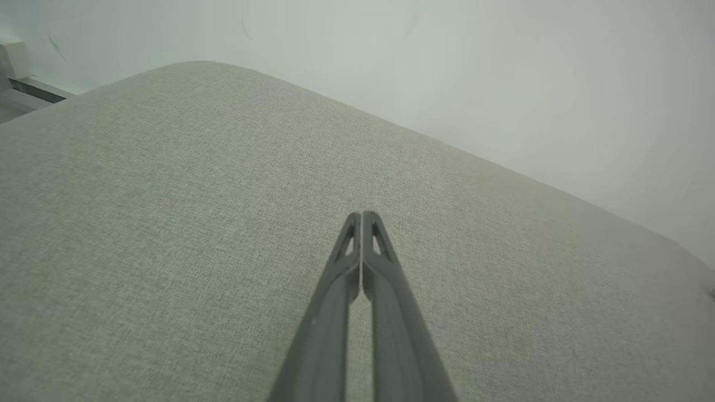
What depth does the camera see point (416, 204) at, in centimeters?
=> 26.4 cm.
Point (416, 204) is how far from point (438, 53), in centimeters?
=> 40.3 cm.
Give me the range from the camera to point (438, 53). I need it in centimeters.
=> 51.5 cm.
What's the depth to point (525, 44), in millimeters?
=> 489 mm.
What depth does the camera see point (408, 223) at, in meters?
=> 0.240 m.
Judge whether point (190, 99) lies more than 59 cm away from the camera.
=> No.
